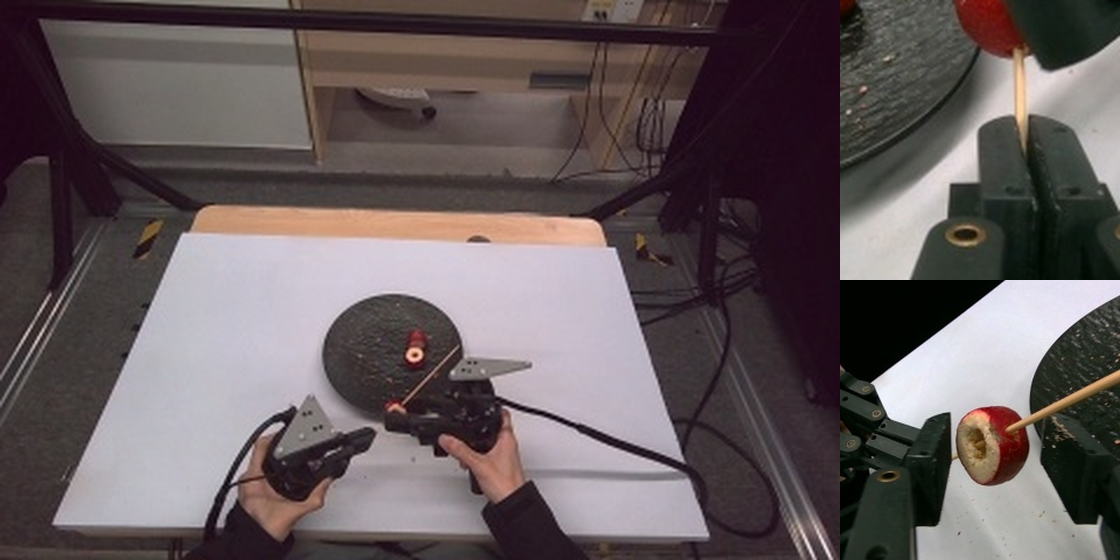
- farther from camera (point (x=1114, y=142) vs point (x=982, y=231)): point (x=1114, y=142)
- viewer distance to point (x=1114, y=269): 6.5 centimetres
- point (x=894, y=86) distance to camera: 18.8 centimetres
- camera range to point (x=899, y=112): 17.5 centimetres
